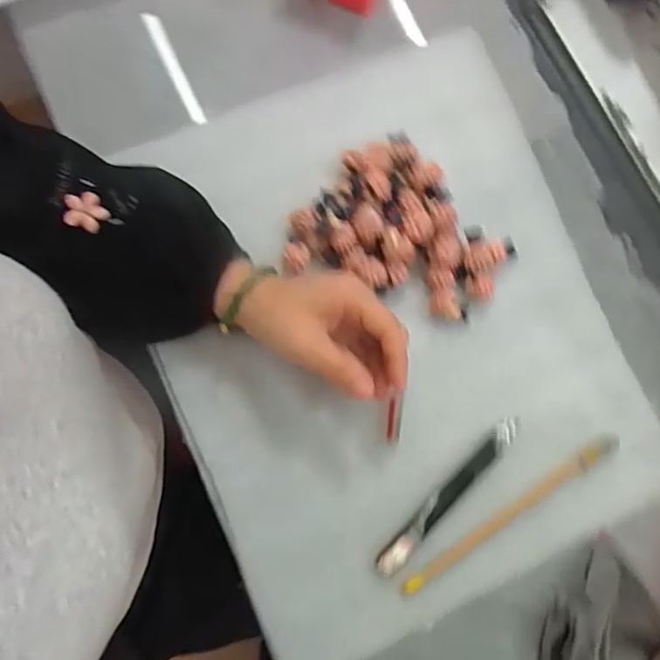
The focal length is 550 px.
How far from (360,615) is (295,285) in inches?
8.71

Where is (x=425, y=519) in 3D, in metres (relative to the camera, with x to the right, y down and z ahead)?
(0.066, 0.130, 0.377)

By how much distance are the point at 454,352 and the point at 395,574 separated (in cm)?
16.0

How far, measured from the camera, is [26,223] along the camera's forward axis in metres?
0.341

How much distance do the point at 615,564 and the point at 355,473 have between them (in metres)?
0.185

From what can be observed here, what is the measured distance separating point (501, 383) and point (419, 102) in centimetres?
25.1

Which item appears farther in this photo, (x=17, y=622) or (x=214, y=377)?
(x=214, y=377)

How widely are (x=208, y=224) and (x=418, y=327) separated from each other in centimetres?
16.9

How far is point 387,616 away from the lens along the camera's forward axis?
36.1 centimetres

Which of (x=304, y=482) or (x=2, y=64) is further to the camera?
(x=2, y=64)

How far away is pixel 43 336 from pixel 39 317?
0.011m

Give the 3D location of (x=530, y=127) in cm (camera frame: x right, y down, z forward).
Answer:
(17.5, -17.7, 47.7)

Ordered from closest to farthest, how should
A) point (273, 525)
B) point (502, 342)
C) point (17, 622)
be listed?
1. point (17, 622)
2. point (273, 525)
3. point (502, 342)

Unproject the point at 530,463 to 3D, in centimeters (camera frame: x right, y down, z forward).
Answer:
(14.3, 9.5, 38.9)

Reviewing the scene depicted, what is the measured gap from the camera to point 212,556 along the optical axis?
493 millimetres

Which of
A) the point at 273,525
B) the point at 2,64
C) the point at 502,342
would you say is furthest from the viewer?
the point at 2,64

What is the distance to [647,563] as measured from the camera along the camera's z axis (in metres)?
0.370

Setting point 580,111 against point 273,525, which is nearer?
point 273,525

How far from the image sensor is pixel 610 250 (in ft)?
1.463

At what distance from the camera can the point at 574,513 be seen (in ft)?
1.248

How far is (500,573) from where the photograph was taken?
14.76 inches

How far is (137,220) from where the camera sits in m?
0.358

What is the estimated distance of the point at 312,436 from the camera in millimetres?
387
